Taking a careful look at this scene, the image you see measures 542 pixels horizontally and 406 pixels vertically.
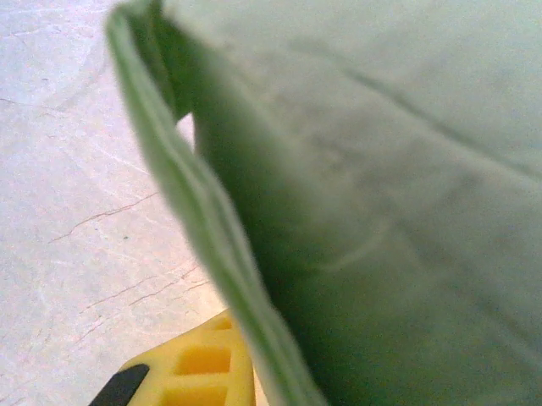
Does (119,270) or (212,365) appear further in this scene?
(119,270)

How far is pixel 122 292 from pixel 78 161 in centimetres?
4.9

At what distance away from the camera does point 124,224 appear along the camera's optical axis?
0.374ft

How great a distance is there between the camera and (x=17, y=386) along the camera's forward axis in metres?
0.10

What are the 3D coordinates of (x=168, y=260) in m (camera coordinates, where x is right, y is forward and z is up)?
(-0.033, 0.113, -0.019)

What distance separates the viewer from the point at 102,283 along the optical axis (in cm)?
10.7

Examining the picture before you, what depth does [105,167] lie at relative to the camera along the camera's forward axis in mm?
118

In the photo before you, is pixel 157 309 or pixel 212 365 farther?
pixel 157 309

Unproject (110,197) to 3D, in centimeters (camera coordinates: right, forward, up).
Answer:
(-5.4, 11.6, 0.2)

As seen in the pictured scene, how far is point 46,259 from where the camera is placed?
106mm

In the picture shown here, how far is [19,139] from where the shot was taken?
0.12 m

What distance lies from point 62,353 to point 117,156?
67 millimetres

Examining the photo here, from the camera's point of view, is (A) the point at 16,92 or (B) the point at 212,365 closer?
(B) the point at 212,365

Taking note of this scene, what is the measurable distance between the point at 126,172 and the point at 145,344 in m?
0.06

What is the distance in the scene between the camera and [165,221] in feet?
0.38

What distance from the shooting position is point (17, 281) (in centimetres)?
10.3
